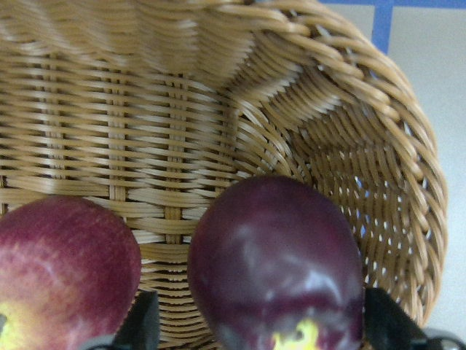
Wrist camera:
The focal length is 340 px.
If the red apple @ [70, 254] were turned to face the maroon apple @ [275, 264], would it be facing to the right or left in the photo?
Right
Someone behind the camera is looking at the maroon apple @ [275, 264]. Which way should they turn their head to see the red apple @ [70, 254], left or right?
Left
